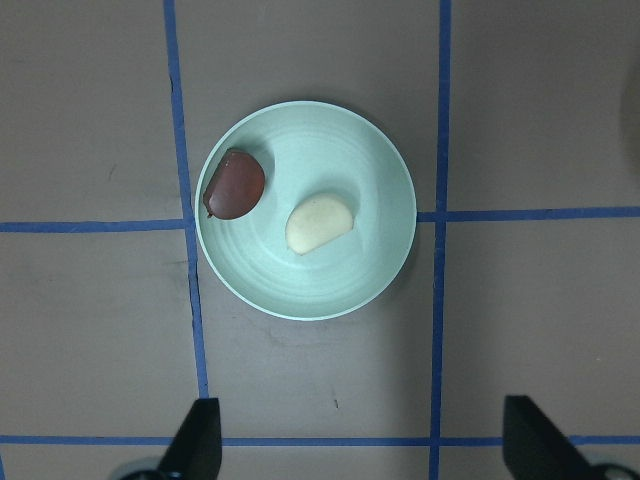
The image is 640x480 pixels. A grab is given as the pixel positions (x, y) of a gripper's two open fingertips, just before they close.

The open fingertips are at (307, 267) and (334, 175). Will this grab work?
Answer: Yes

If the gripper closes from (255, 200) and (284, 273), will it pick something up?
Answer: No

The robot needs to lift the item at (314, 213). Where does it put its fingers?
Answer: [[301, 188], [333, 247]]

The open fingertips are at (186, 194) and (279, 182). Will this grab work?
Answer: Yes

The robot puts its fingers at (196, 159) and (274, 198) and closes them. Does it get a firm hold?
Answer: Yes

